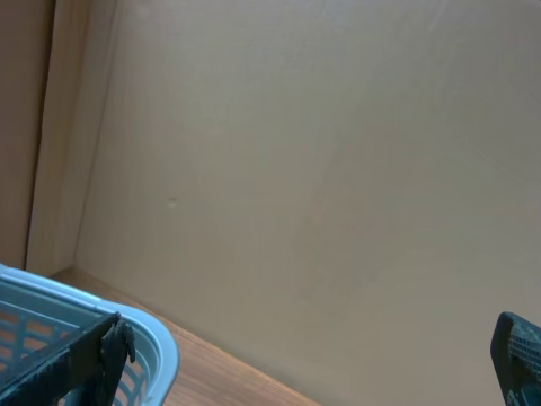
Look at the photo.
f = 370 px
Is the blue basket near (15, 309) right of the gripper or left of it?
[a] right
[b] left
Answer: [b]
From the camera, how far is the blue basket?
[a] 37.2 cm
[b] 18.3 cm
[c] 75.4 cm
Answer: [a]
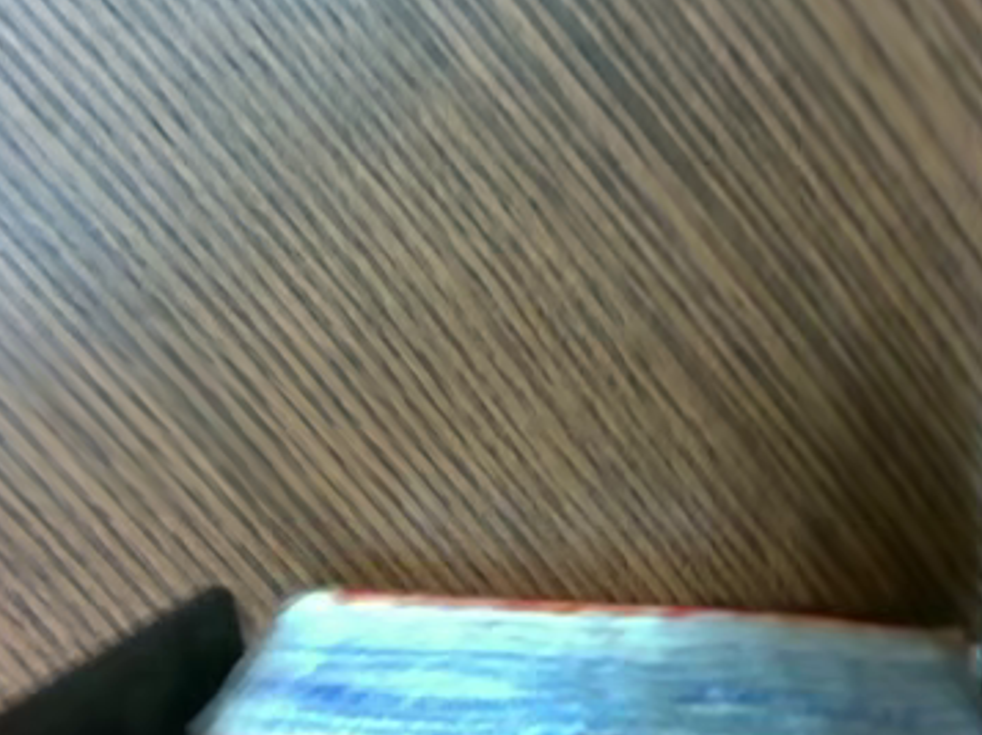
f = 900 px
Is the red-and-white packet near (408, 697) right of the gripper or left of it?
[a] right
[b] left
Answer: [b]
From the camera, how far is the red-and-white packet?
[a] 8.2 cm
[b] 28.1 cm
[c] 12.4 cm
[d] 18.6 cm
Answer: [a]
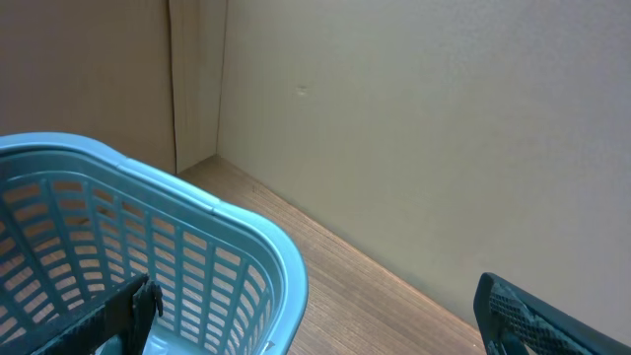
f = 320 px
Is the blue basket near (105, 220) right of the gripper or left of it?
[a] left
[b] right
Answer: [a]
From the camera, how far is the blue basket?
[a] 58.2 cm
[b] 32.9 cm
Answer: [b]
